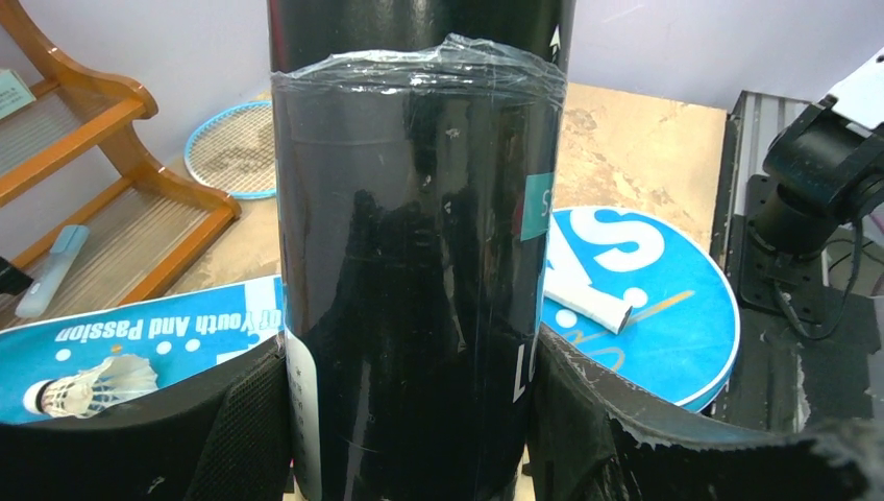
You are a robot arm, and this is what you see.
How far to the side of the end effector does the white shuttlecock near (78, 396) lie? 10.5 in left.
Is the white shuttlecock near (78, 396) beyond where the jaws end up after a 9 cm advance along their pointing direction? No.
